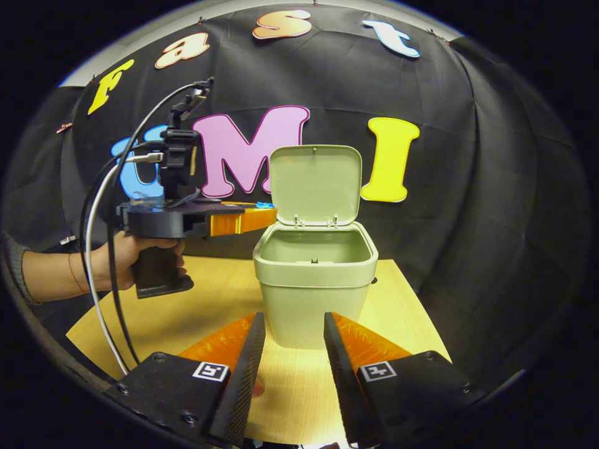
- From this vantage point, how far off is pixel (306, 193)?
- About 0.424 metres.
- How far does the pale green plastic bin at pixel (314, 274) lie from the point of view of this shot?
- 0.266 metres.
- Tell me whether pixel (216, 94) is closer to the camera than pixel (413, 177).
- yes
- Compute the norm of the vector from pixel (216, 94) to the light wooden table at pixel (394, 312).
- Roughly 0.874 metres in a straight line.
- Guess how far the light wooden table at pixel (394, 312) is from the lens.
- It's 0.471 metres away.
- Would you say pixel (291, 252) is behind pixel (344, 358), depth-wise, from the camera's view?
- yes
